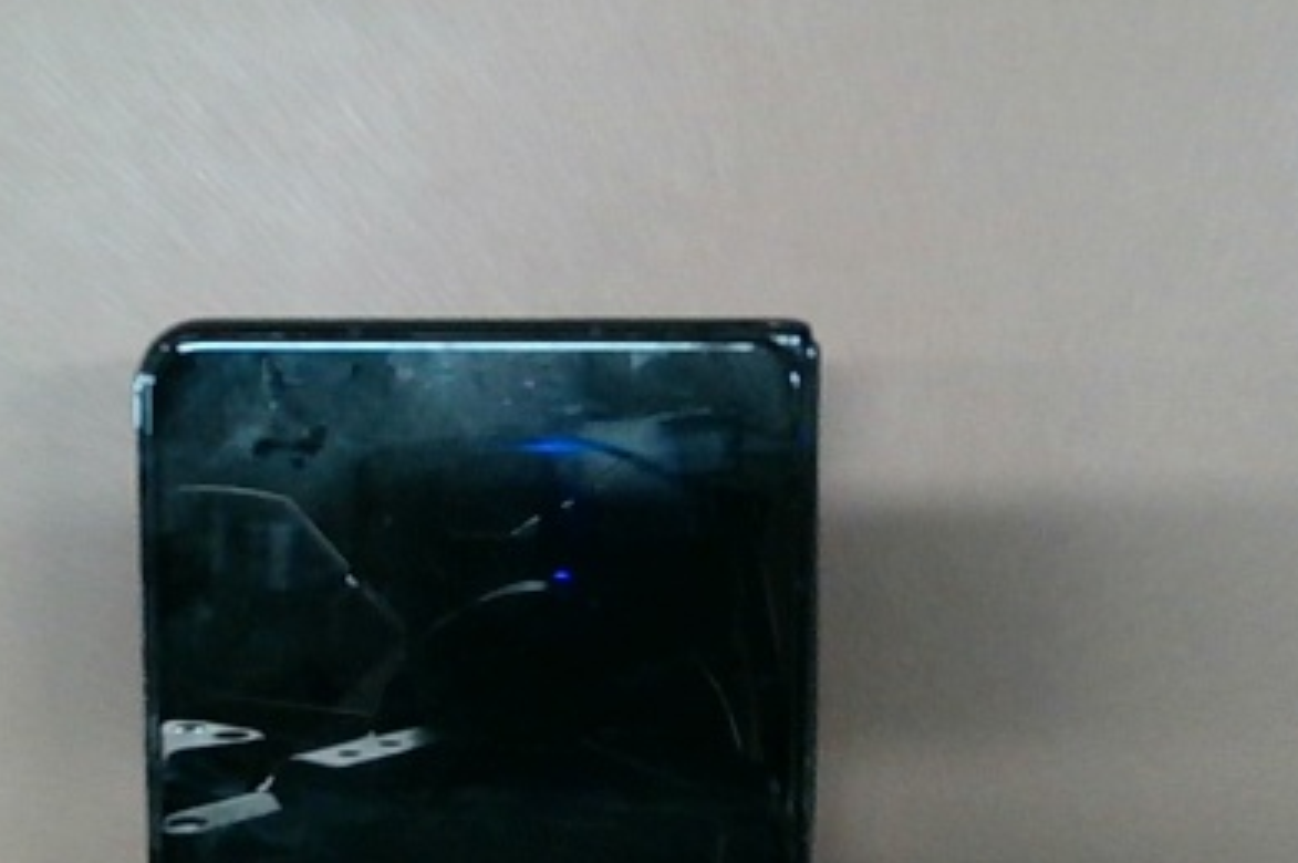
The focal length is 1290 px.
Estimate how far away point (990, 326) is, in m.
0.159
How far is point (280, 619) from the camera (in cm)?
13.2
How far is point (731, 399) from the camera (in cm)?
12.8
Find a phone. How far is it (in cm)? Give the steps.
Pixel: (479, 572)
Edges: (151, 783), (808, 783)
Size in pixels = 808 − 151 = 657 px
Real size ≈ 6.8 cm
Depth = focal length × real size ÷ size in pixels = 1290 × 6.8 ÷ 657 = 13.4 cm
